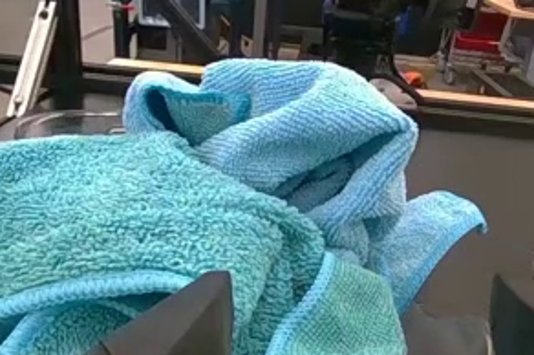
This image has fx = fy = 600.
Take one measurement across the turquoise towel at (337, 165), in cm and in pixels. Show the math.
Physical size ≈ 12.8 cm
Edges: (203, 76), (455, 243)
Size in the image = √((455 − 203)² + (243 − 76)²) = 302 px
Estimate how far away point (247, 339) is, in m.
0.175
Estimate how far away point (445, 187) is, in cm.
57.6
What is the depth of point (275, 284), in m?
0.193
